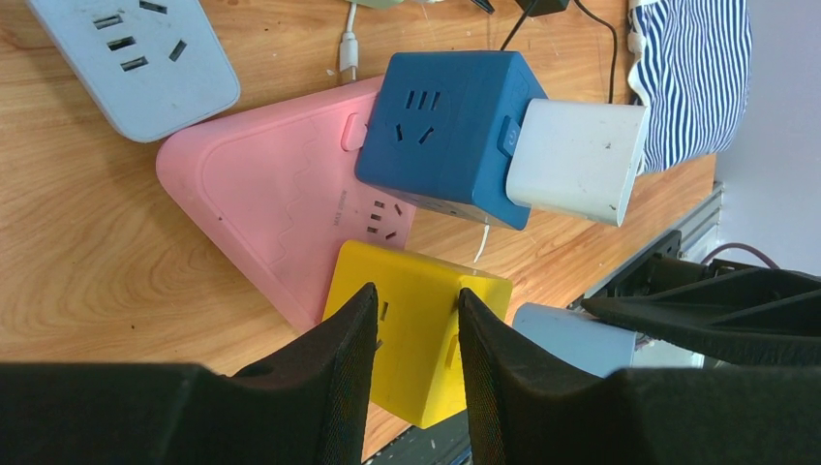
the yellow cube located at (417, 383) vs the blue socket cube located at (454, 99) gripper proximity: The yellow cube
the plug located at (140, 48) forward separation from the fingertips along the gripper's axis: 49 mm
side shift to align with the white charger located at (577, 160): 57 mm to the right
